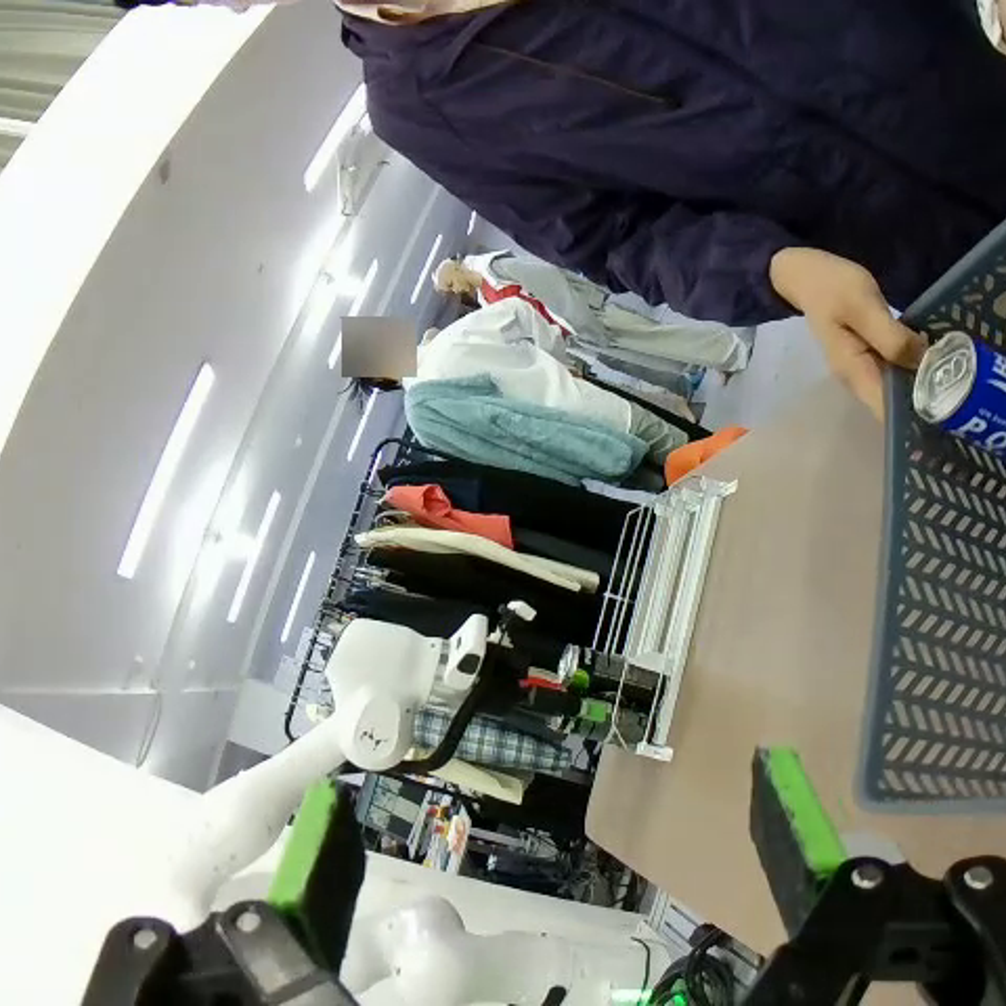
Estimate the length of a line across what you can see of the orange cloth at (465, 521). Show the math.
Actual size ≈ 34.5 cm
Endpoints: (393, 488), (511, 542)
Size in pixels = √((511 − 393)² + (542 − 488)²) = 130 px
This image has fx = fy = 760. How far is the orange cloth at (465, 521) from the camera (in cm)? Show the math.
Depth = focal length × actual size / size in pixels = 760 × 34.5 / 130 = 201.7 cm
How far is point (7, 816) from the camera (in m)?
1.341
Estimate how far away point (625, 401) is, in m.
2.337
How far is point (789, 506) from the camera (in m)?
0.824
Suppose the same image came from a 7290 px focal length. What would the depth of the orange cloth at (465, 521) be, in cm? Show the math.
Depth = focal length × actual size / size in pixels = 7290 × 34.5 / 130 = 1934.7 cm
